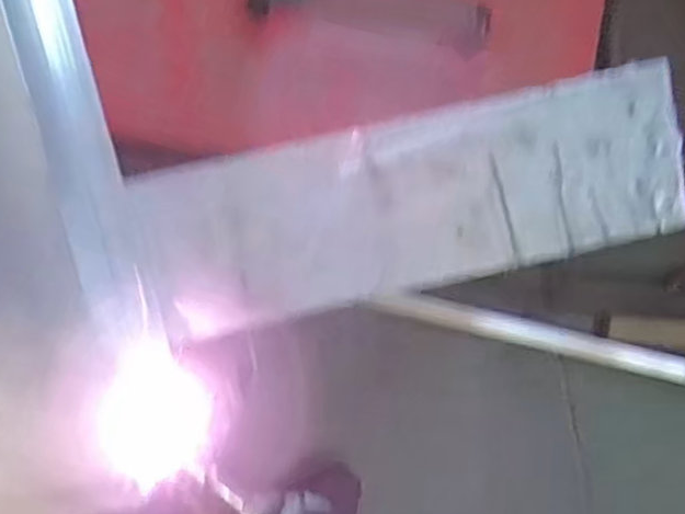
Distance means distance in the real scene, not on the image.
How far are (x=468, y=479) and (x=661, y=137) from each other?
71.3cm

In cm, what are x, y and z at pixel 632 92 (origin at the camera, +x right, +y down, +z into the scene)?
(17.6, -10.0, 43.9)

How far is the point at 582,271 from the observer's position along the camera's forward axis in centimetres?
97.3

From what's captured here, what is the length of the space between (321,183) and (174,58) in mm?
225

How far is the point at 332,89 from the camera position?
606mm

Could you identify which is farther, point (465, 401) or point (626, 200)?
point (465, 401)

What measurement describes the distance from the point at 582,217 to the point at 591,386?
2.133 ft

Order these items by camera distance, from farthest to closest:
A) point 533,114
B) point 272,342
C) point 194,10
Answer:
point 272,342 > point 194,10 > point 533,114

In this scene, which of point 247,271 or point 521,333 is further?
point 521,333

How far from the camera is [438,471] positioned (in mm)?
1037

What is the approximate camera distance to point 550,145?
43.8 centimetres

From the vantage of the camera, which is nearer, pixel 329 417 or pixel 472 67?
pixel 472 67

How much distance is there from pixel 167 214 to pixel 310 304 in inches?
3.97

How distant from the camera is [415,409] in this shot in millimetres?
1032

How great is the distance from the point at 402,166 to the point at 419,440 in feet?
2.250

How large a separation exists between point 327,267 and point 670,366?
72.9 cm

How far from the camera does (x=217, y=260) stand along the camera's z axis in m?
0.440

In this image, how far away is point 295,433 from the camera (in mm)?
1004

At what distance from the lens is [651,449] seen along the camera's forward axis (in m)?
1.065

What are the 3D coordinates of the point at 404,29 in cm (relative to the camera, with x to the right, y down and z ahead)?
(5.1, -18.8, 60.0)

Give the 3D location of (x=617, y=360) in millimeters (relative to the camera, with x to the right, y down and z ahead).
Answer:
(382, 143, 1003)

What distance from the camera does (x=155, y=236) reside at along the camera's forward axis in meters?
0.429

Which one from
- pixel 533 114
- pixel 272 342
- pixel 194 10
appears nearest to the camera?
pixel 533 114
